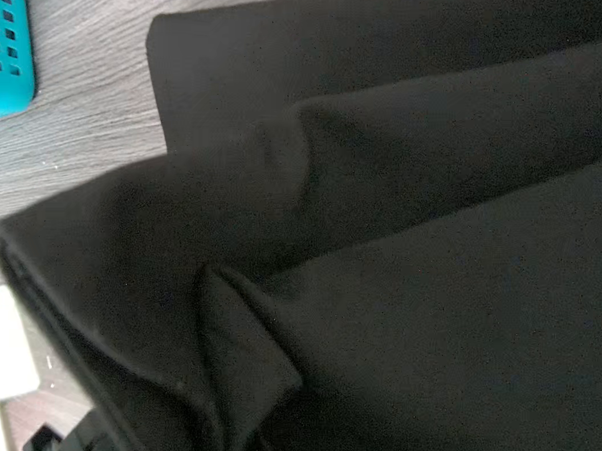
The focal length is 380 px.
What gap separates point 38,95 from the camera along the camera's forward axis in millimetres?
237

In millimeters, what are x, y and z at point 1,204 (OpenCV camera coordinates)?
(-245, -16, 272)

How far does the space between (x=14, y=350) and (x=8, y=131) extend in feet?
0.75

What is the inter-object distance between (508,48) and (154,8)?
0.16m

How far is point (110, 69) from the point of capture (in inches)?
8.28

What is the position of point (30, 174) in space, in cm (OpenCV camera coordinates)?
(-20.2, -3.6, 25.2)

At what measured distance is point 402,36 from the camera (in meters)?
0.15

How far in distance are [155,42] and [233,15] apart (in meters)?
0.04

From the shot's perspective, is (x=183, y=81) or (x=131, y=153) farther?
(x=131, y=153)

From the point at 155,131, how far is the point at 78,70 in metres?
0.08

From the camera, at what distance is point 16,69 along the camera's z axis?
8.56 inches

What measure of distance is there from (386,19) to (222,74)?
0.241ft

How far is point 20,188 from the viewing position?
0.26 meters

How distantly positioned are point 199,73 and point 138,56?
0.05 metres

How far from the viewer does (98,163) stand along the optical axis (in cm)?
22.3

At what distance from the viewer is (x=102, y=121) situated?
0.22 meters

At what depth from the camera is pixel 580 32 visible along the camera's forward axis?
13.1 cm

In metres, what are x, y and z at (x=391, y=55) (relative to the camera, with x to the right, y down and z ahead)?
(0.031, -0.058, 0.148)

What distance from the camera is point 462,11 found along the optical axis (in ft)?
0.46
